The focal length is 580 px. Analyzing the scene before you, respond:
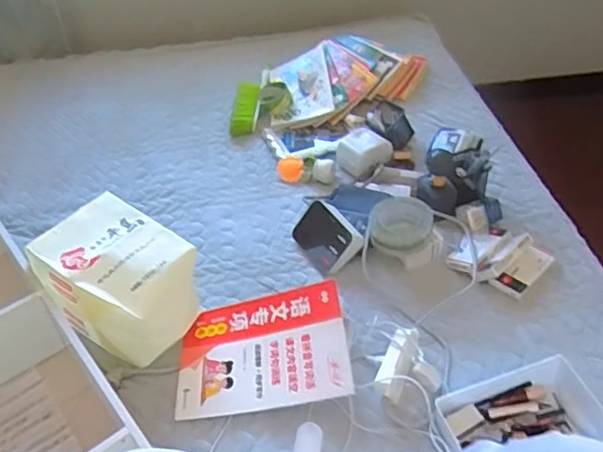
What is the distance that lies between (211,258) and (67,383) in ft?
1.155

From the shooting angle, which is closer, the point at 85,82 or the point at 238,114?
the point at 238,114

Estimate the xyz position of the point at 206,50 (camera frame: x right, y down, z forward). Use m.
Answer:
(-0.295, -0.544, 1.788)

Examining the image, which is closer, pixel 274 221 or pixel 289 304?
pixel 289 304

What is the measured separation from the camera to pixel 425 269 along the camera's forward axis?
1.102m

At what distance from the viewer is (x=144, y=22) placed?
6.371 ft

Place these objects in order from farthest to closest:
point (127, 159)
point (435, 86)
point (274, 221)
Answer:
1. point (435, 86)
2. point (127, 159)
3. point (274, 221)

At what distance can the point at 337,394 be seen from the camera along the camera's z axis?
2.915ft

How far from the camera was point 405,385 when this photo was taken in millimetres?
907

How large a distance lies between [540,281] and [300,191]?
1.752ft

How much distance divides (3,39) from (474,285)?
154.2 cm

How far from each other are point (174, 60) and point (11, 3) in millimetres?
486

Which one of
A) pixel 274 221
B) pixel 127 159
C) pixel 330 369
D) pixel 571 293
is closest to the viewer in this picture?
pixel 330 369

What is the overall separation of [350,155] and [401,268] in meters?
0.324

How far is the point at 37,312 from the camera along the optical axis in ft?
3.092

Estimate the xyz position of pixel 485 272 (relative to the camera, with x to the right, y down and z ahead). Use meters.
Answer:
(0.335, 0.084, 1.048)

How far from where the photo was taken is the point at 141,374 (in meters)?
0.985

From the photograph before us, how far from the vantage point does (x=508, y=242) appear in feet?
3.585

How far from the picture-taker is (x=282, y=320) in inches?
39.22

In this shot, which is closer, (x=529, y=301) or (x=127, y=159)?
(x=529, y=301)

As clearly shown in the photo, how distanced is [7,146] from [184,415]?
867 millimetres

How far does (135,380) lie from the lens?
978 mm

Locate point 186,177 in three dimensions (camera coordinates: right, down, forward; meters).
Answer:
(-0.270, -0.113, 1.355)
